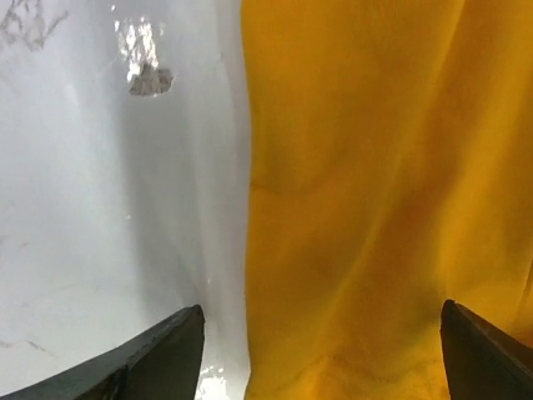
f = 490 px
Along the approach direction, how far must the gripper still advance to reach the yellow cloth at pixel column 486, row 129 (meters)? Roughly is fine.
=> Roughly 0.03m ahead of the tips.
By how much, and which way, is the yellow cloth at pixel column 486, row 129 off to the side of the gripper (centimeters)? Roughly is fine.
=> 4cm to the right to line up with the yellow cloth at pixel column 486, row 129.
